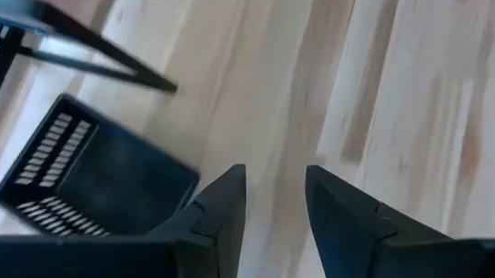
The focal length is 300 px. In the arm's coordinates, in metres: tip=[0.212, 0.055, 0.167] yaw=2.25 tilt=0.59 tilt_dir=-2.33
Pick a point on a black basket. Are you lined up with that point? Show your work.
Black basket: at (97, 184)
Spot straight below the gripper: (282, 191)
Offset right in the picture ≈ -0.191 m
Offset up in the picture ≈ 0.008 m
Picture right, in the arm's axes = (cos(yaw), sin(yaw)) = (cos(2.25), sin(2.25)) = (-0.628, 0.778)
Picture up, in the arm's axes = (-sin(yaw), cos(yaw)) = (-0.778, -0.628)
Move = offset right × picture right + offset up × picture up = -0.191 × (-0.628, 0.778) + 0.008 × (-0.778, -0.628) = (0.114, -0.154) m
Target = tip + move = (0.212, 0.055) + (0.114, -0.154) = (0.326, -0.099) m
Length of the move = √(0.114² + (-0.154)²) = 0.192 m
Lined up (within 0.02 m)? 0.192 ≥ 0.02, so no
